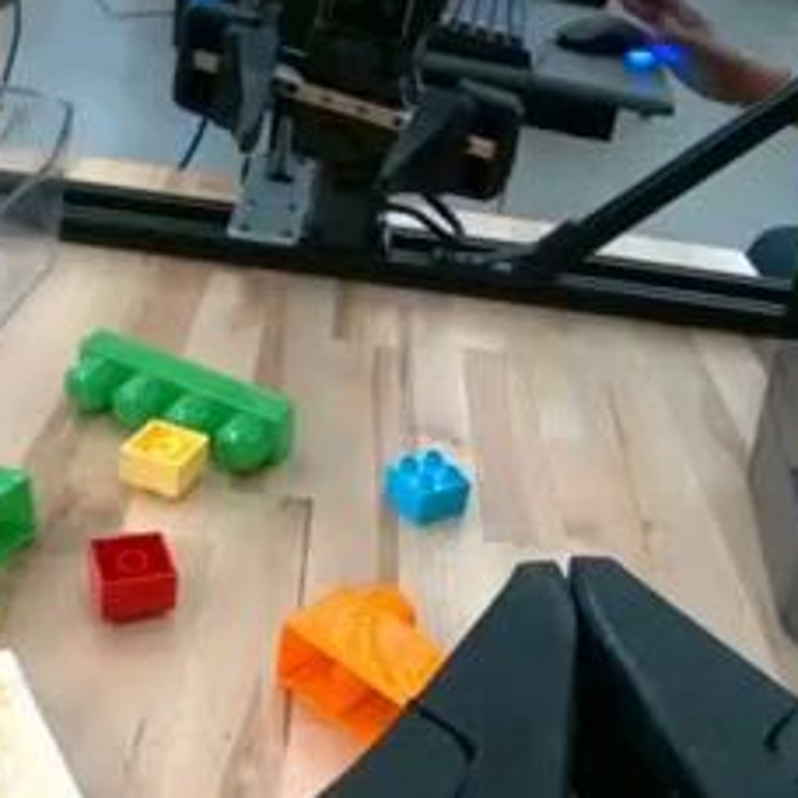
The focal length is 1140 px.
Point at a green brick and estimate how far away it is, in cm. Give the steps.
Pixel: (131, 379)
Edge pixels: (74, 365), (291, 446)
Span in the image = sqrt((291 - 74)**2 + (446 - 365)**2) = 232 px
Real span ~ 12.8 cm
Distance from the camera = focal length * real span / span in the image = 1140 * 12.8 / 232 = 62.9 cm
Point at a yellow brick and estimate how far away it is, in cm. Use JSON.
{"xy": [162, 453], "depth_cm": 55.1}
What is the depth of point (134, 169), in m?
0.922
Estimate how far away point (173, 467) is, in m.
0.546
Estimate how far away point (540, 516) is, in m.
0.602
